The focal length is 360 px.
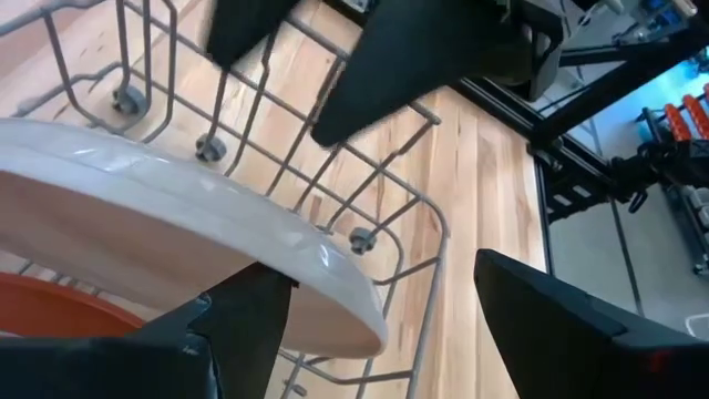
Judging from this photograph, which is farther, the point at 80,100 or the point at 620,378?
the point at 80,100

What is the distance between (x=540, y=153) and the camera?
26.72 inches

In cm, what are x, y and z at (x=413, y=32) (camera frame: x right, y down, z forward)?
(1.9, -5.8, 12.2)

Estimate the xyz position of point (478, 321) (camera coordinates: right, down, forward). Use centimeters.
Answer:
(14.3, 14.1, 42.5)

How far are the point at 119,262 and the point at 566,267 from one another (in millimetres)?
2134

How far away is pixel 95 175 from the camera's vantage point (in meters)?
0.081

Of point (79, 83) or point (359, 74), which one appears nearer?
point (359, 74)

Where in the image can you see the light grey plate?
(166, 232)

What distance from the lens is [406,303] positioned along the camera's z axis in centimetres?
38.4

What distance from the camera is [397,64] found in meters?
0.122

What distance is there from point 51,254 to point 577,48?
0.661 metres

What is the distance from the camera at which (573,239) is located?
2.049 meters

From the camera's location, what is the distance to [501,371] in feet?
1.349

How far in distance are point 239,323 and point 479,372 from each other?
401 millimetres

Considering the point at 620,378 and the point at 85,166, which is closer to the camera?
the point at 620,378

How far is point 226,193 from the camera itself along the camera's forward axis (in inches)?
3.66

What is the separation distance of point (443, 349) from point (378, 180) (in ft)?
0.670

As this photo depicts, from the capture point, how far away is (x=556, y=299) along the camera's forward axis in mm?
71
